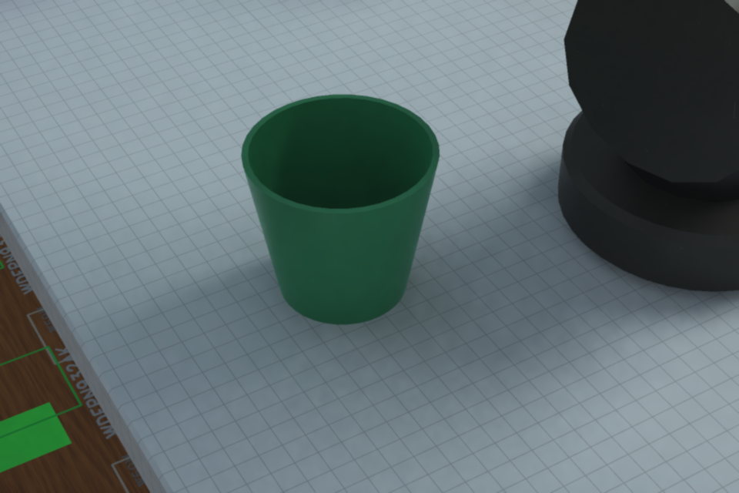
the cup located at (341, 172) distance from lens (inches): 25.1
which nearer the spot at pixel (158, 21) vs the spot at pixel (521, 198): spot at pixel (521, 198)
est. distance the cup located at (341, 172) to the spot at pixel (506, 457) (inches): 6.5
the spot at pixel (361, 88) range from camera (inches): 30.0
